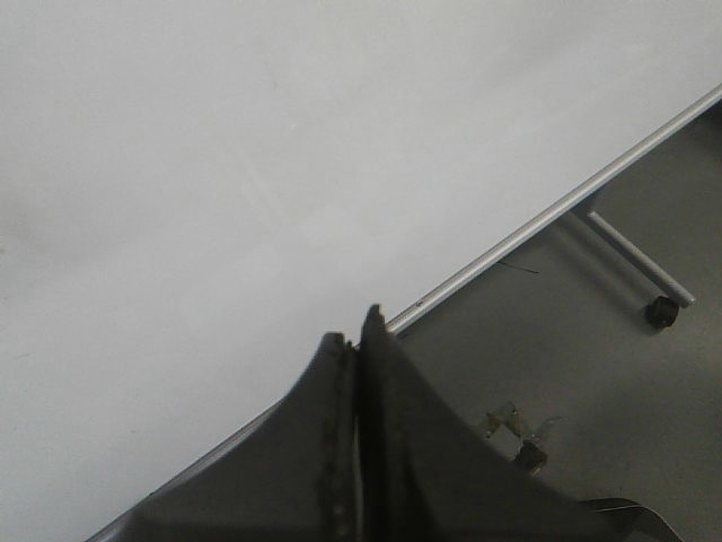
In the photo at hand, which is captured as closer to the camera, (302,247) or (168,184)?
(168,184)

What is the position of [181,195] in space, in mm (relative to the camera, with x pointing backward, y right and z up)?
(-351, -114, 32)

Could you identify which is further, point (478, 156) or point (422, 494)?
point (478, 156)

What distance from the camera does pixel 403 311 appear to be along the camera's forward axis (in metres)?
0.50

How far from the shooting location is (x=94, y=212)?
328mm

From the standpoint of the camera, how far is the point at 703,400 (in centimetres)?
115.7

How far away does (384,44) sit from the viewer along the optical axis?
387mm

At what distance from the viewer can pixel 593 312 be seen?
1261 mm

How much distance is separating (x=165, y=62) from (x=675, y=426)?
1.20 m

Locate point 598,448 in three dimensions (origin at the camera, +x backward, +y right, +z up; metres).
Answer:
(-1.109, 0.470, -0.403)

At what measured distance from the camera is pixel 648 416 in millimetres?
1142

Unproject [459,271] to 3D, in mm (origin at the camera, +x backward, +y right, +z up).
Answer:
(-522, 92, -24)

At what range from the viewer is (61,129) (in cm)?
30.1

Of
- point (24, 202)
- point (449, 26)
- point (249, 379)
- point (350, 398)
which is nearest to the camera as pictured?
point (350, 398)

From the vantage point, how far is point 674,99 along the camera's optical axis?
0.59 meters

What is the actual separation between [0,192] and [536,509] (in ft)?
1.06

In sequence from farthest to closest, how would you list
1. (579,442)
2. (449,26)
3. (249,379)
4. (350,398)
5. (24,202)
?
1. (579,442)
2. (249,379)
3. (449,26)
4. (24,202)
5. (350,398)

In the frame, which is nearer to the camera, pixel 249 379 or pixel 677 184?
pixel 249 379

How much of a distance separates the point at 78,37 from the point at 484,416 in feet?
3.45

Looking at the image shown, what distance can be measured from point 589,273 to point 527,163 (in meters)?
0.90

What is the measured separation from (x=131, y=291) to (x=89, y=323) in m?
0.03

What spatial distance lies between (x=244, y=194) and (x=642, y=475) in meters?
1.06

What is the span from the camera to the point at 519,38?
447 millimetres
